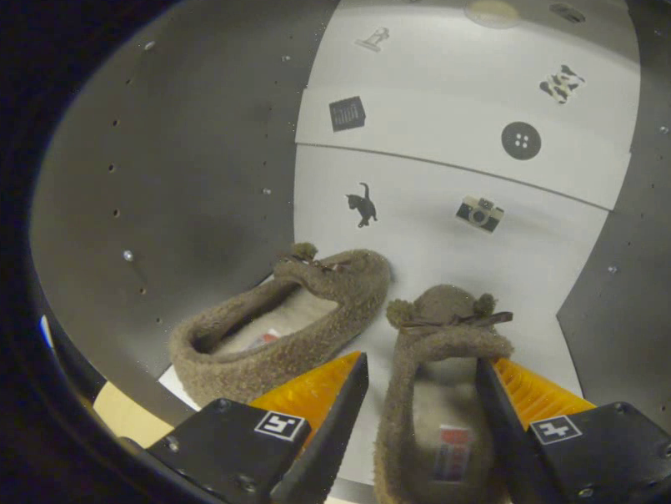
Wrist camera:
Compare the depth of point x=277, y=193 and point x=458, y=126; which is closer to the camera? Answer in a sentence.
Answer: Depth-wise, of point x=277, y=193 and point x=458, y=126, the nearer is point x=458, y=126.
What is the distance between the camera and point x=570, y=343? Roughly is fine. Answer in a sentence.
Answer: Point x=570, y=343 is at a depth of 7 inches.
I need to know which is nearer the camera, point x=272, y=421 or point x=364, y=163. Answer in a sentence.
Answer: Of the two, point x=272, y=421 and point x=364, y=163, the one nearest the camera is point x=272, y=421.
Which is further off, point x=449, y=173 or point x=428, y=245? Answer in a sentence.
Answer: Between point x=449, y=173 and point x=428, y=245, the greater distance from the camera belongs to point x=428, y=245.
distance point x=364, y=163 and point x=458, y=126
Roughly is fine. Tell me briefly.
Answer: Straight-line distance, point x=364, y=163 to point x=458, y=126: 4 inches.
